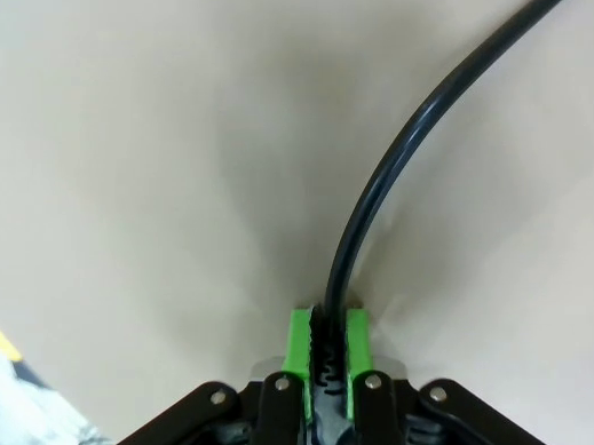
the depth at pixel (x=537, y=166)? The z-distance from the camera to pixel (x=537, y=166) is 12.6cm.
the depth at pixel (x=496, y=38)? The z-distance from the camera to pixel (x=496, y=38) is 10.8cm.
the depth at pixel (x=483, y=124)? The z-distance from the camera to pixel (x=483, y=124) is 12.3cm.
